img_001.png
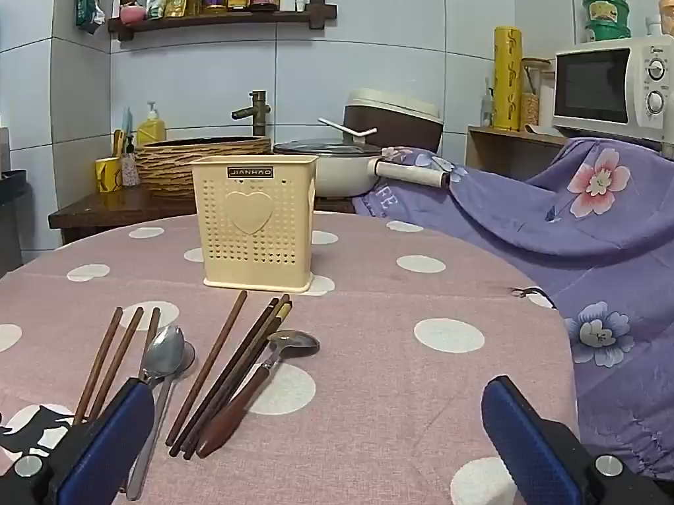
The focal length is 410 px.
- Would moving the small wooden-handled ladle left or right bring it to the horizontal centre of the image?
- Right
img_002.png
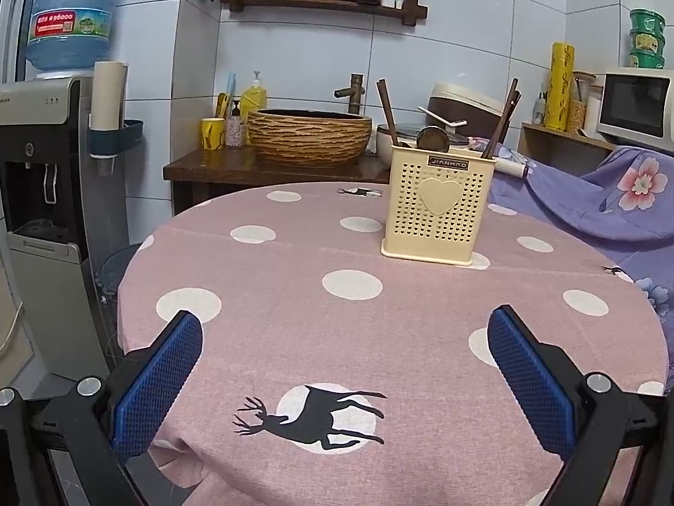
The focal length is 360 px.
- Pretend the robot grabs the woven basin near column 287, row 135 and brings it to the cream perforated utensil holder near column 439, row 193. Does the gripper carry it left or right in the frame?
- Right
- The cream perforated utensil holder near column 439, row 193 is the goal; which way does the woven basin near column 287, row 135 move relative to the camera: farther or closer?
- Closer
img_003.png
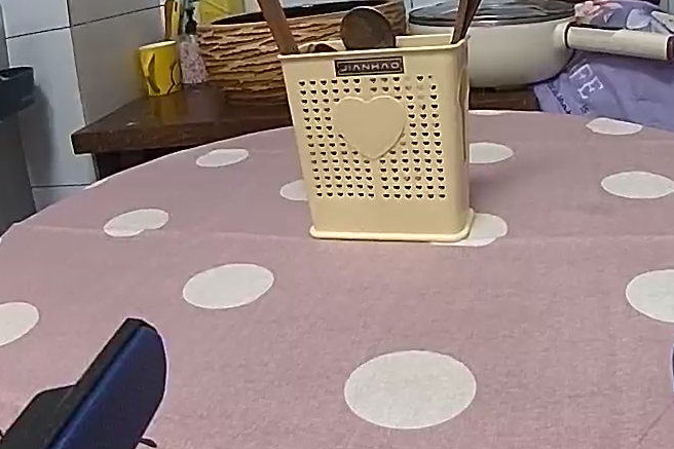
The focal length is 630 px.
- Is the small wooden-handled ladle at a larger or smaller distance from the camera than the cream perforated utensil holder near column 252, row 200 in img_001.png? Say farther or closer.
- Closer
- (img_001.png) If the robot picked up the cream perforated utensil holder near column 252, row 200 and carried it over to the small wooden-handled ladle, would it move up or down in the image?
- Down
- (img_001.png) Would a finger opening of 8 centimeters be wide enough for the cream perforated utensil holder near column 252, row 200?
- No
